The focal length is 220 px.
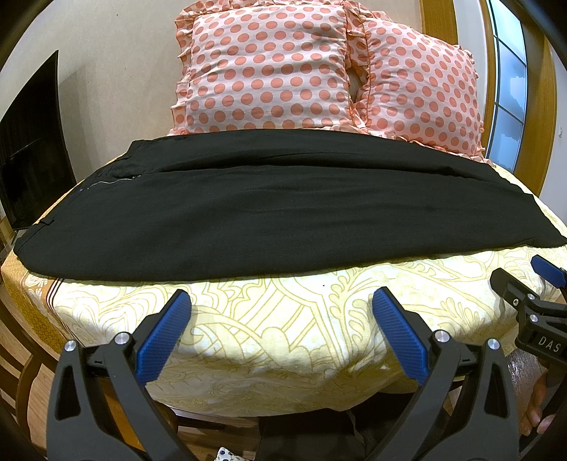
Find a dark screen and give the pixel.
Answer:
(32, 149)

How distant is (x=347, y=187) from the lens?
0.221 m

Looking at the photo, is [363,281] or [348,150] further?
[348,150]

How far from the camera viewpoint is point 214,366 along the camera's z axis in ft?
0.310

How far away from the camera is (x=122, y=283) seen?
4.83 inches

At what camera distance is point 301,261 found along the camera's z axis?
0.447ft

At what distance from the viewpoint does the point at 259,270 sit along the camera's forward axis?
0.133 metres

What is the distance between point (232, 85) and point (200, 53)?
0.500 ft

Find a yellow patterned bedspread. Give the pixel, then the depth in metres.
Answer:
(319, 326), 0.105 metres

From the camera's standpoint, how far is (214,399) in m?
0.106

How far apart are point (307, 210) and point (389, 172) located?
15.7cm

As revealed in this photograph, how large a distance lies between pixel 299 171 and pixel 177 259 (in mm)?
177

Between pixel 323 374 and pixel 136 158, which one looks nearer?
pixel 323 374

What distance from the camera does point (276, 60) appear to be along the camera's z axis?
393 mm

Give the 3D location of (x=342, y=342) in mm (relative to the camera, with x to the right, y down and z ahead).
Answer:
(30, 56, 98)

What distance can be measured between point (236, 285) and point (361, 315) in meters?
0.076

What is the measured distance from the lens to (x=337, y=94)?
0.437 m

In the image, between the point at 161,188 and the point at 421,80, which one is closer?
the point at 161,188

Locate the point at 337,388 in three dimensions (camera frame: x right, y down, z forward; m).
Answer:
(0.033, 0.093, 0.103)
